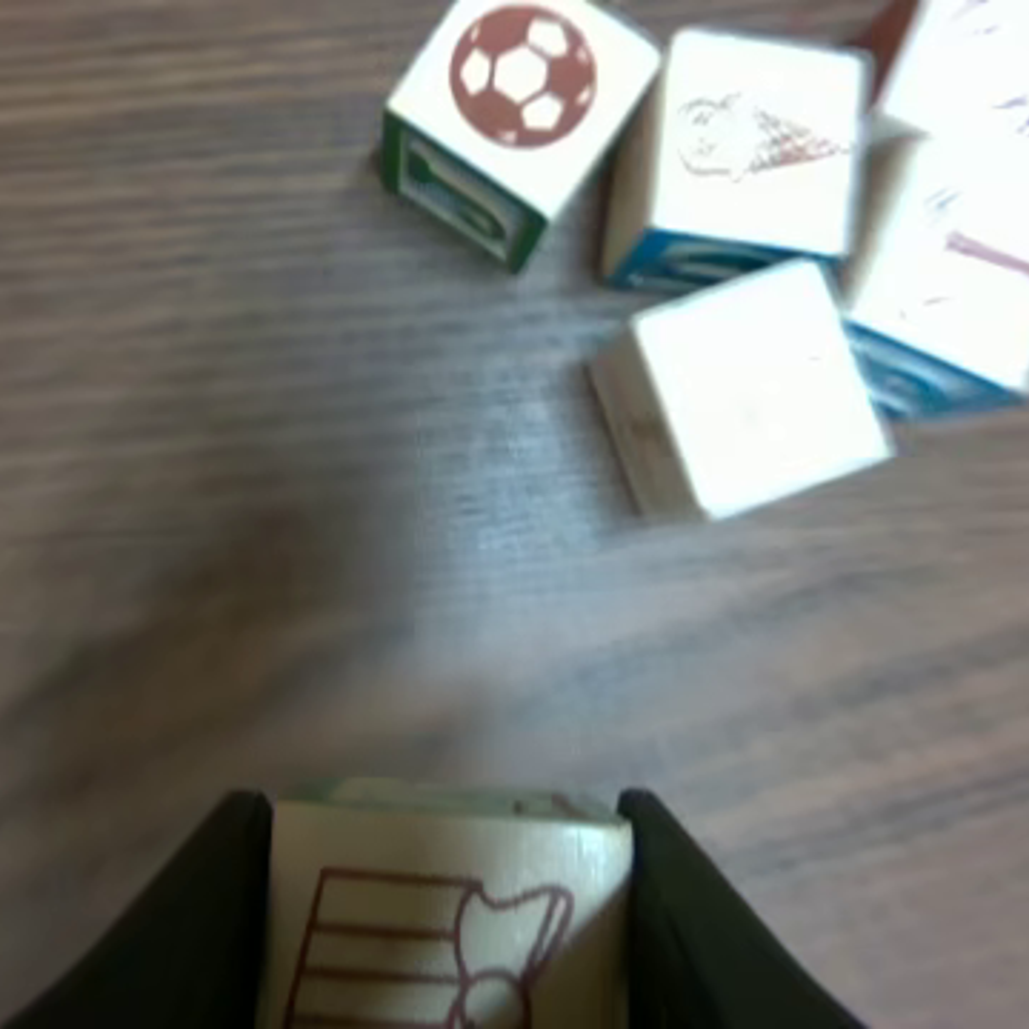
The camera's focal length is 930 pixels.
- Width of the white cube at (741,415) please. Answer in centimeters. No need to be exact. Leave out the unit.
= 4
